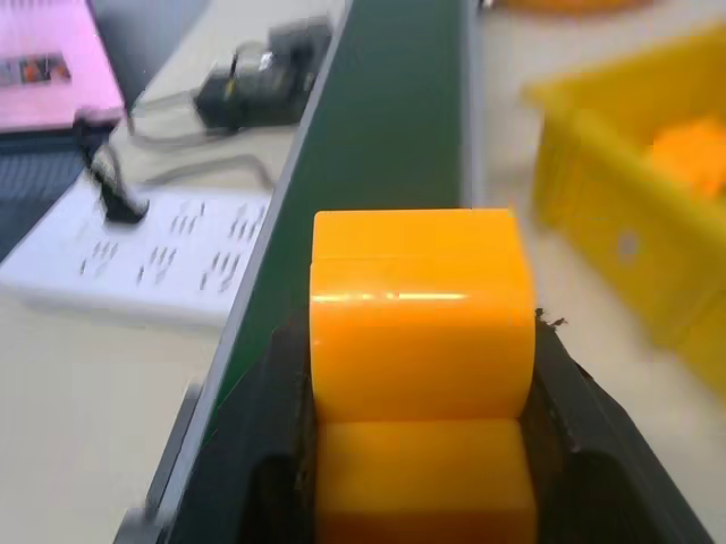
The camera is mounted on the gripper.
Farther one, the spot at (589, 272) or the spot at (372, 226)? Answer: the spot at (589, 272)
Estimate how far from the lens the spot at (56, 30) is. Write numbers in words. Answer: seventy-eight centimetres
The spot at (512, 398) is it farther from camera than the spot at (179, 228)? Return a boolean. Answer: false
